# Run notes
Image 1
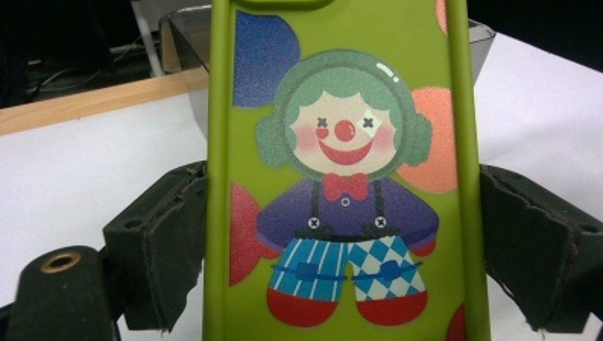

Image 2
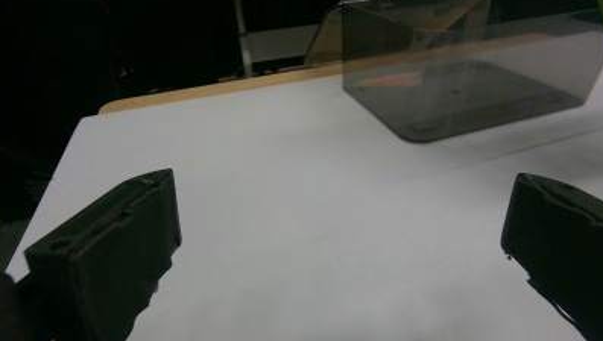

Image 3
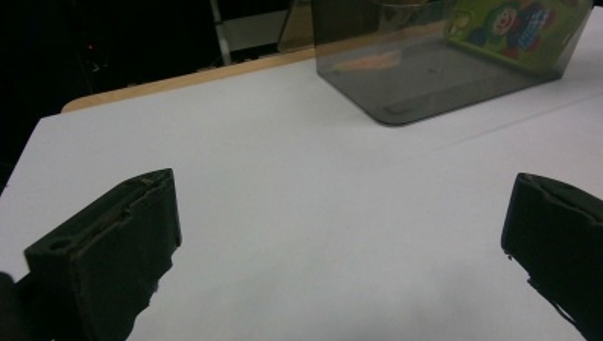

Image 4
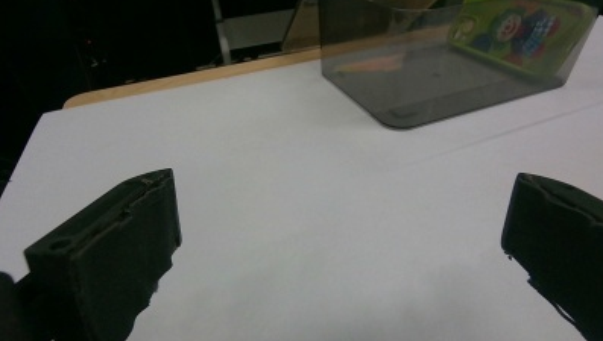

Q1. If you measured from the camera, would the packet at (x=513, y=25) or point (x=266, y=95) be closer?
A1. the packet at (x=513, y=25)

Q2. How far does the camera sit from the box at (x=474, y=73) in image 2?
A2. approximately 27.0 cm

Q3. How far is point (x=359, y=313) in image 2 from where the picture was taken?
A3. approximately 17.1 cm

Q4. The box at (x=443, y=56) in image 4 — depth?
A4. approximately 25.6 cm

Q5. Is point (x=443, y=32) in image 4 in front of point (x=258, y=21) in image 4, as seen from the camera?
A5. yes

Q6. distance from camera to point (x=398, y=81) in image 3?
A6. approximately 26.1 cm

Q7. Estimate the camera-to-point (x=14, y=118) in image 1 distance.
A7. approximately 36.7 cm

